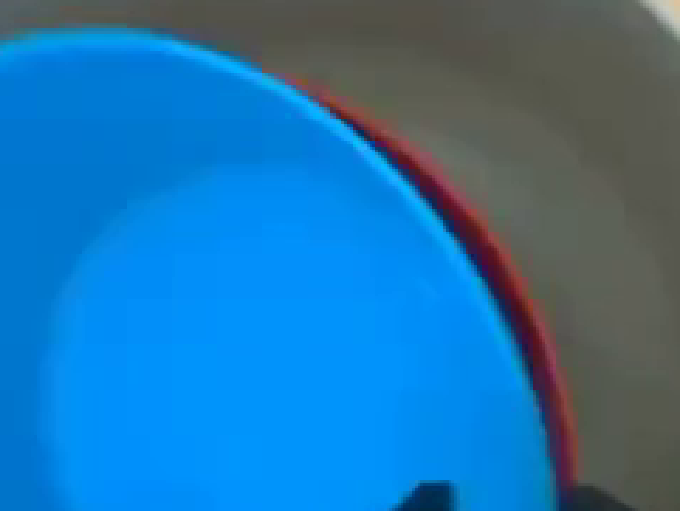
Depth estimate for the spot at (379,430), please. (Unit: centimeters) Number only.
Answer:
14.7
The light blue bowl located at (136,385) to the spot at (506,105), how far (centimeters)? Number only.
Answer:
7.8
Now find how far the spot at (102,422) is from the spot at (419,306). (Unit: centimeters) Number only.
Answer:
6.0
